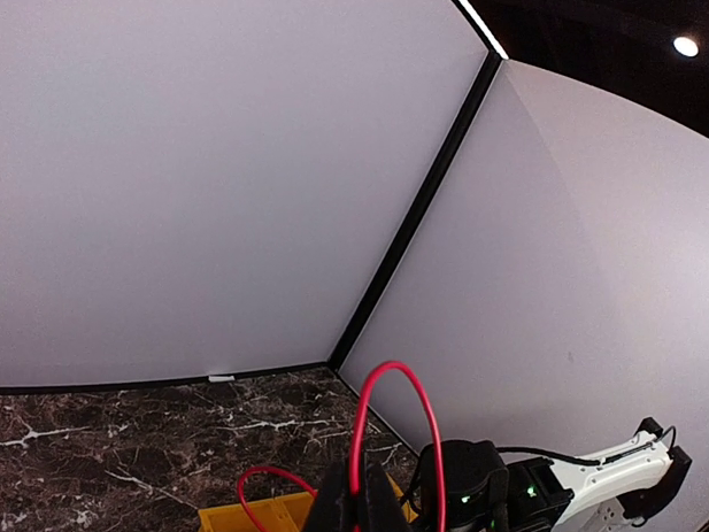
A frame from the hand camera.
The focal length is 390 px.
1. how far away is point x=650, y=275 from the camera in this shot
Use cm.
62.8
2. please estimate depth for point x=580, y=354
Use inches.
28.1
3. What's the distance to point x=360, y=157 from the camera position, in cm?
78.9
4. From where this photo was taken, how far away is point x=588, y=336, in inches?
27.8
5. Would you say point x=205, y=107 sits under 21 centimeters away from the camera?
nope
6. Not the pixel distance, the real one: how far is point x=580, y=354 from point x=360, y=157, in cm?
61.6
